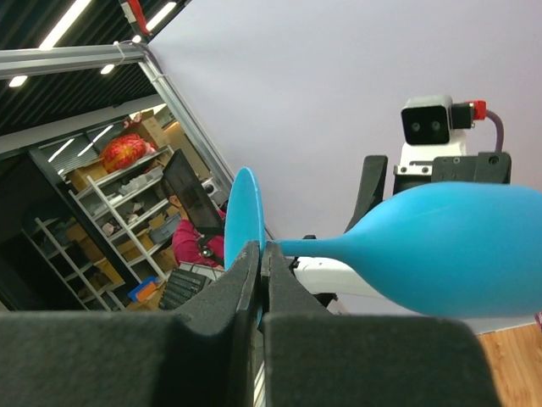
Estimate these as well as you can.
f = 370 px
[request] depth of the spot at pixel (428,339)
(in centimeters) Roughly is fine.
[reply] ~3 centimeters
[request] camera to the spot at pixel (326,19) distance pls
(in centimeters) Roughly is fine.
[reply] ~68 centimeters
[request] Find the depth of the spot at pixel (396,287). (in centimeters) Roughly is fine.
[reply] ~17 centimeters
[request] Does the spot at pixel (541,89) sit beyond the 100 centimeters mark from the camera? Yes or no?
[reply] No
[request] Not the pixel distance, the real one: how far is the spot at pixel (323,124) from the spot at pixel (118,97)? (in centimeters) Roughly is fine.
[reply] ~473 centimeters
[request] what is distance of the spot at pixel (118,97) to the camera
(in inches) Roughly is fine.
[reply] ~190 inches
